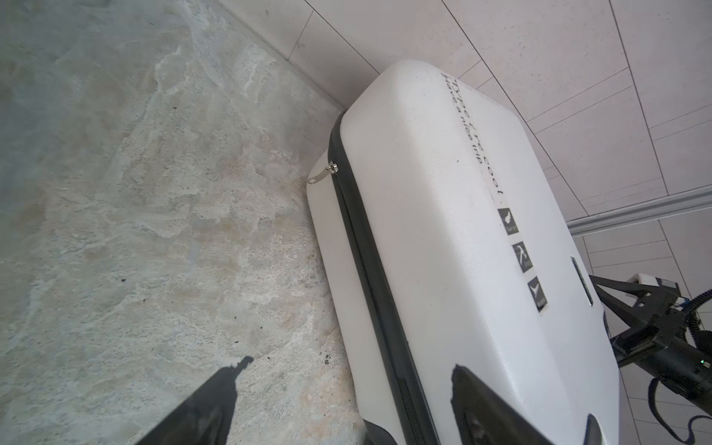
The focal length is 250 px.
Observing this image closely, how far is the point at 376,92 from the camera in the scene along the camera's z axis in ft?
0.716

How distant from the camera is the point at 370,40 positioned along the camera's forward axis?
0.381 m

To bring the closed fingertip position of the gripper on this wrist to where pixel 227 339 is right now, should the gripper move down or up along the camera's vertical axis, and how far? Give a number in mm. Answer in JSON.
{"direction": "down", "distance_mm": 48}

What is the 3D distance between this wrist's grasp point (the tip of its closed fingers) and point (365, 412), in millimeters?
229

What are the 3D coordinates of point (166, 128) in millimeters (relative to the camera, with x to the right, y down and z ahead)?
(-190, -105, 264)

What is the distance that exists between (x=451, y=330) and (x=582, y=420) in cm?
10.4

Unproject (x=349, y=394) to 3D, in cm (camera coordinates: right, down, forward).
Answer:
(0.5, 18.9, 31.5)

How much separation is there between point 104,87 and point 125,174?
8.5 cm

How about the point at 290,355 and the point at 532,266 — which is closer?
the point at 532,266

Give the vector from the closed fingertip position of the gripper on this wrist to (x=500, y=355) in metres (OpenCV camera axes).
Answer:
(0.103, 0.023, 0.070)

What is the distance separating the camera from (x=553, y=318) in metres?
0.198

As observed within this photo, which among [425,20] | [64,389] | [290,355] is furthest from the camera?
[425,20]

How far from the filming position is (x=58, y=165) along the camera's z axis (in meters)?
0.207

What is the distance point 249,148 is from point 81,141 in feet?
0.490

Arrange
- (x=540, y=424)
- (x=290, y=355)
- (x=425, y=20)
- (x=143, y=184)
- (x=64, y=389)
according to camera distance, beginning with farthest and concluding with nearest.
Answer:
(x=425, y=20), (x=290, y=355), (x=143, y=184), (x=64, y=389), (x=540, y=424)

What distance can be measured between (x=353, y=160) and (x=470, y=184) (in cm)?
10.7

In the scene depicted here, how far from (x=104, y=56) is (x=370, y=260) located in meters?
0.323

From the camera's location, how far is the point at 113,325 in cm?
20.3

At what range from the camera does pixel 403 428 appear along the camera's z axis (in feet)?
0.748

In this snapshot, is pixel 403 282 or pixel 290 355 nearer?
pixel 403 282

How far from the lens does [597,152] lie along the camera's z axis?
49.4 centimetres

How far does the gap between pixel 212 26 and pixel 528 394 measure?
0.488 meters

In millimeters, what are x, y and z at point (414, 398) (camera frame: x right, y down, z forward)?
(60, 133, 216)

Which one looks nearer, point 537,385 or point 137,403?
point 537,385

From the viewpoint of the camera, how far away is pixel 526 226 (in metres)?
0.223

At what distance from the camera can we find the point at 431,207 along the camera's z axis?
18.7 centimetres

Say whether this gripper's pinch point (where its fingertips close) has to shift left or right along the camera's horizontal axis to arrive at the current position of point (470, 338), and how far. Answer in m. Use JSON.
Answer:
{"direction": "right", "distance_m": 0.089}
